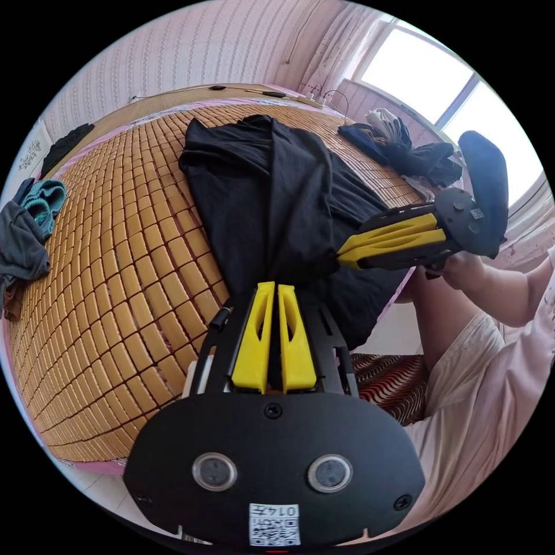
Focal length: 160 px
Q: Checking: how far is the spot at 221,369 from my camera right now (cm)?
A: The camera is 6 cm from the spot at 221,369.
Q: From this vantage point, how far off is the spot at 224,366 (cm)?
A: It's roughly 6 cm from the lens.
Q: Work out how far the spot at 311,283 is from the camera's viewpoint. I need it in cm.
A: The camera is 23 cm from the spot at 311,283.
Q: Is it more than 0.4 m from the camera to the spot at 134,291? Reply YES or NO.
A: NO
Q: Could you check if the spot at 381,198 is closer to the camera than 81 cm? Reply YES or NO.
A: YES
